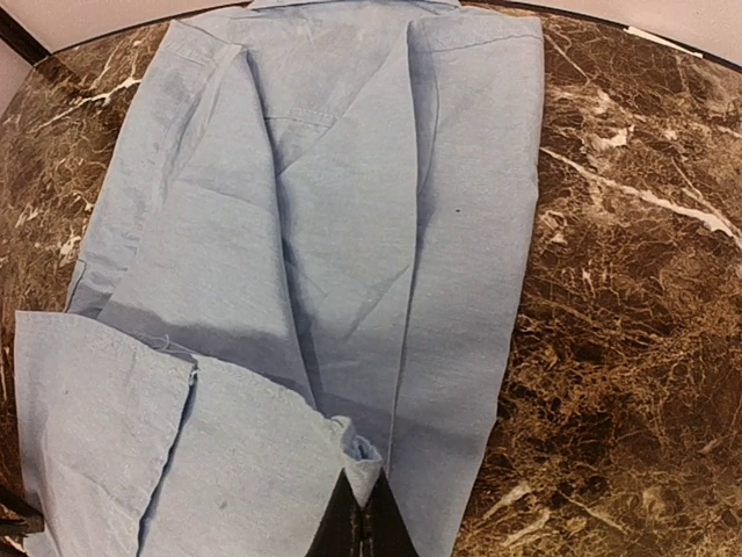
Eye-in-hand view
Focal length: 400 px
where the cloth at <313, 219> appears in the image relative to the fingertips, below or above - Above
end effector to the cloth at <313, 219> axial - 11.3cm
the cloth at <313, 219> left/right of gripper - Left
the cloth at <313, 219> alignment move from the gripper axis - 2.2cm left, 3.4cm up
